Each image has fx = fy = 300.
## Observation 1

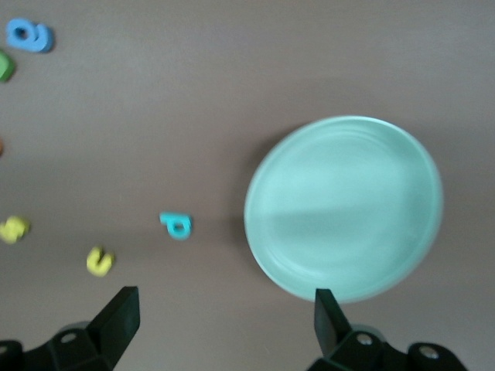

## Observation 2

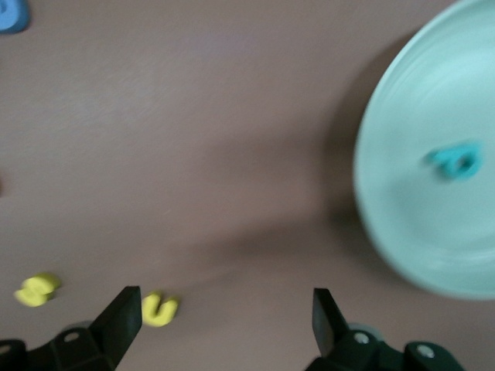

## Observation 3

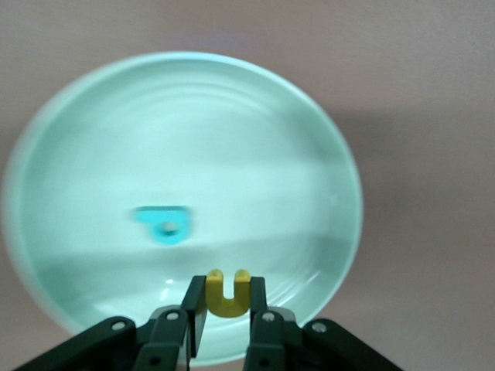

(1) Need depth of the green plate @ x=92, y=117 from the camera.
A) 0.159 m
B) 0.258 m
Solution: A) 0.159 m
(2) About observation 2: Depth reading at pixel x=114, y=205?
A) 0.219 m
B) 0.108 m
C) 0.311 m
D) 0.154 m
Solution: A) 0.219 m
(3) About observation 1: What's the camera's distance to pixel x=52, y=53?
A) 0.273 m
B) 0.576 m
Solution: A) 0.273 m
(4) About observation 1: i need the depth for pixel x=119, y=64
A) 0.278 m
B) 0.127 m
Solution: A) 0.278 m
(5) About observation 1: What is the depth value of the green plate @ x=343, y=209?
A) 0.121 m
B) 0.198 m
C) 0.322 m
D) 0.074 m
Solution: C) 0.322 m
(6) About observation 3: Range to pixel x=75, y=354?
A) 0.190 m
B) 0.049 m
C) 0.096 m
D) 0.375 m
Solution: C) 0.096 m
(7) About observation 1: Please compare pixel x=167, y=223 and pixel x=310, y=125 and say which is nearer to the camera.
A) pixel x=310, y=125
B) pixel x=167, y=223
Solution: A) pixel x=310, y=125
